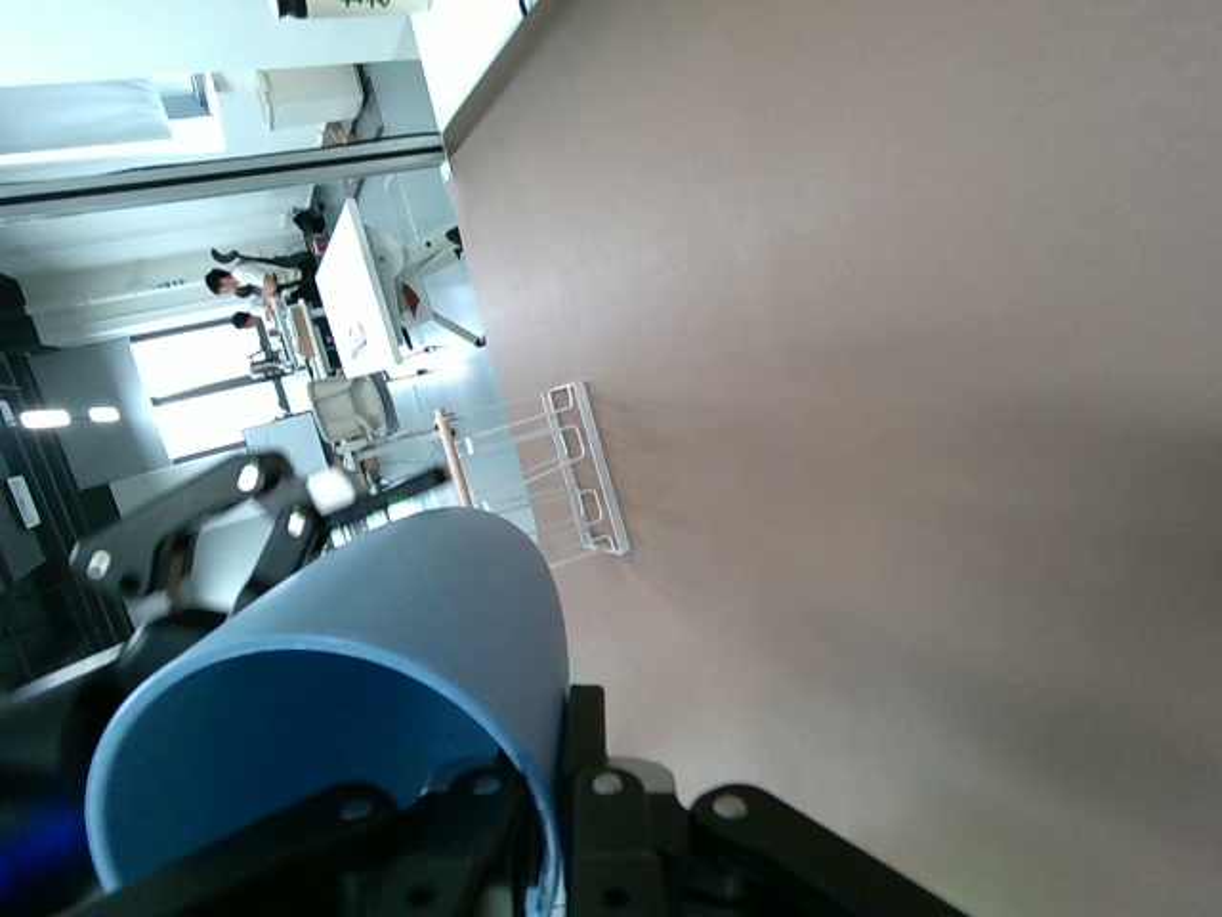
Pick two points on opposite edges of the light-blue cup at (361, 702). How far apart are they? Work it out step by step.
Real size ≈ 6.8 cm
Endpoints: (135, 692), (562, 712)
Apparent size = √((562 − 135)² + (712 − 692)²) = 427 px
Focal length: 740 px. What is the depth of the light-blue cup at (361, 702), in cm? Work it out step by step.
Depth = focal length × real size / apparent size = 740 × 6.8 / 427 = 11.8 cm
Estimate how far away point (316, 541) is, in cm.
29.5
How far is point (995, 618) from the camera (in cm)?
46.2
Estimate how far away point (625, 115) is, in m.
0.671
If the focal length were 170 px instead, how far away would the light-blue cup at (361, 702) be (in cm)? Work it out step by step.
Depth = focal length × real size / apparent size = 170 × 6.8 / 427 = 2.7 cm
